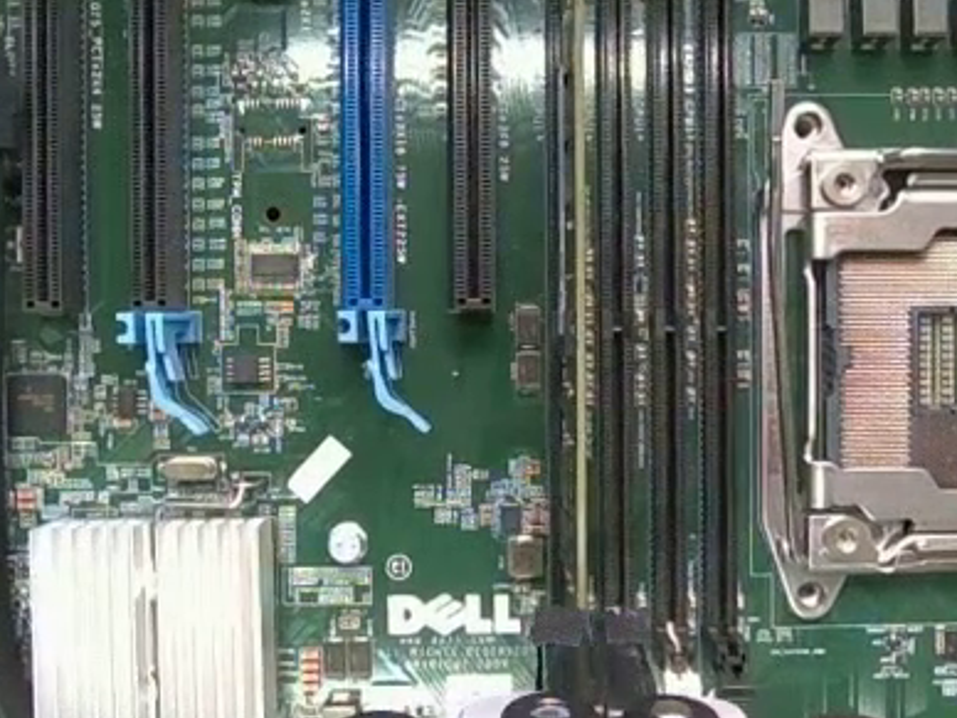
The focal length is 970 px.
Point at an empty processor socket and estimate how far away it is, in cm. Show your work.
Pixel: (950, 359)
Edges: (944, 151), (952, 568)
Span in pixels = sqrt((952 - 944)^2 + (568 - 151)^2) = 417 px
True span: about 8.3 cm
Distance from the camera = focal length * true span / span in pixels = 970 * 8.3 / 417 = 19.3 cm
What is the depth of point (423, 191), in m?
0.194
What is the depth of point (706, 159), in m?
0.194
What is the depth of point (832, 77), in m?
0.196
